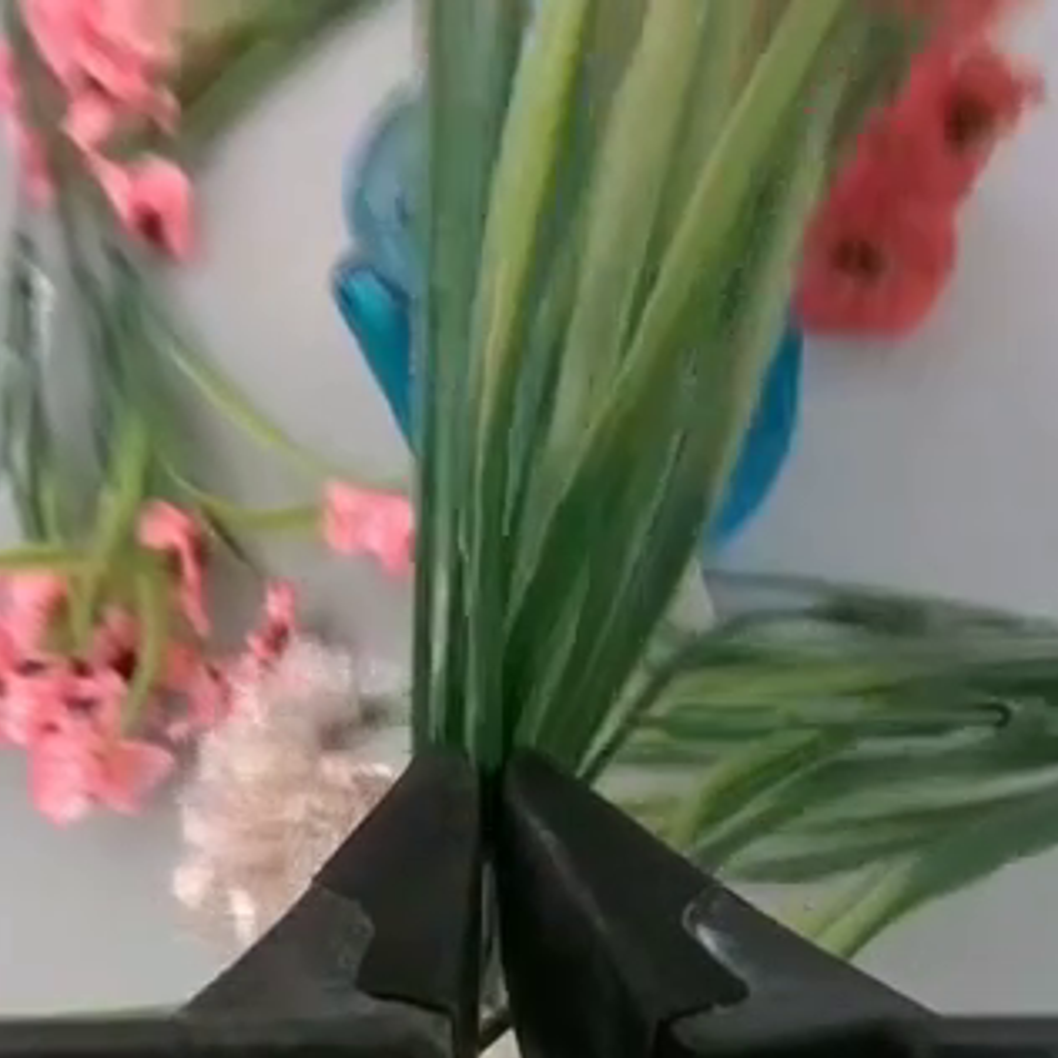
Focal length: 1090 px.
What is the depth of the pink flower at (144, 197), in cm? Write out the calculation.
True span ≈ 2.7 cm
Endpoints: (141, 159), (148, 245)
Apparent span = √((148 - 141)² + (245 - 159)²) = 86 px
Distance = focal length × true span / apparent span = 1090 × 2.7 / 86 = 34.2 cm
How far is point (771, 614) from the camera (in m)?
0.251
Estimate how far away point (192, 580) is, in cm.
29.5
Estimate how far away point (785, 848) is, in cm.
22.5
